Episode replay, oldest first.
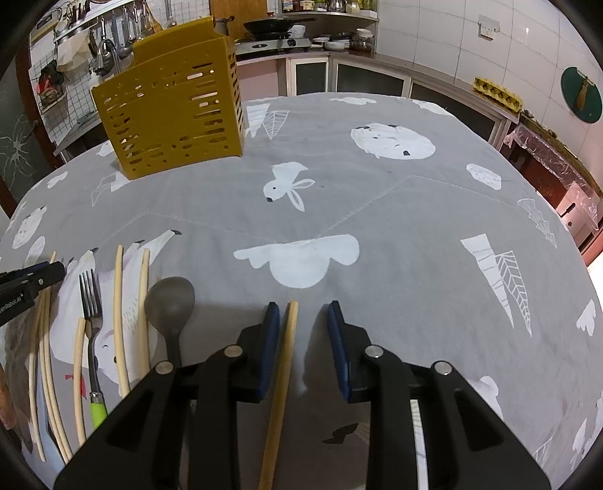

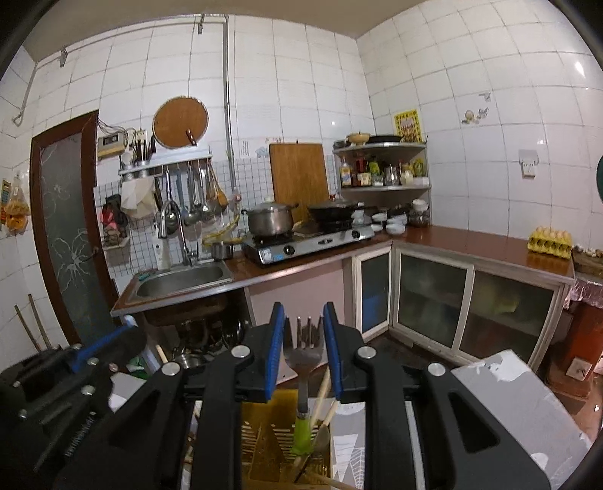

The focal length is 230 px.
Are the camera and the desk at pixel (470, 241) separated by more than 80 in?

no

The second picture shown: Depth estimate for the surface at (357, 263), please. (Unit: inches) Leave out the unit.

49.4

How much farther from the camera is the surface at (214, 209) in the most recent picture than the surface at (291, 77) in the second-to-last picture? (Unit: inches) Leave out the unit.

11.0

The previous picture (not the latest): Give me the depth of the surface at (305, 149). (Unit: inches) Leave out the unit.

9.0

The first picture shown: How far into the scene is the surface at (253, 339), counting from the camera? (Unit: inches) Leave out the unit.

3.4

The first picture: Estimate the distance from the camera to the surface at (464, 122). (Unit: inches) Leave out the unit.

30.8

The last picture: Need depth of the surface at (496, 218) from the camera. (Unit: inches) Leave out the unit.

45.0

